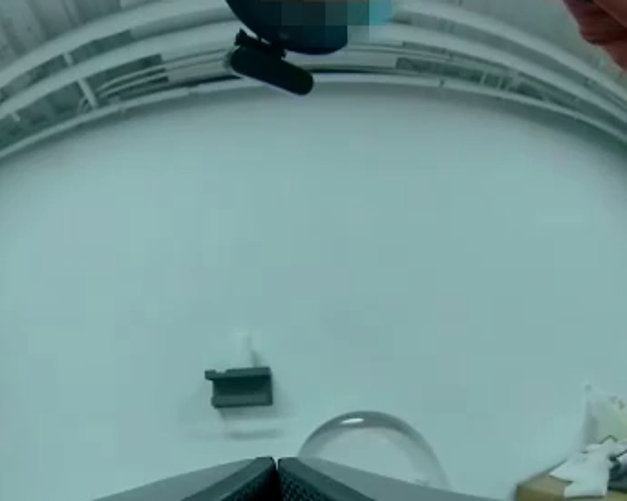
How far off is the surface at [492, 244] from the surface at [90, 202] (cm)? Just about 164 centimetres.
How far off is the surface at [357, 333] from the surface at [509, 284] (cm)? Just about 64 centimetres.
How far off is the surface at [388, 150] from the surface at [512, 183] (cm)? Just about 64 centimetres.
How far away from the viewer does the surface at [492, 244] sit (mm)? Estimated at 1035 millimetres.
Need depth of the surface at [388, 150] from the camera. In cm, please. I'd say 125 centimetres.
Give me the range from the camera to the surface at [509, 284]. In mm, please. Roughly 945 millimetres from the viewpoint.
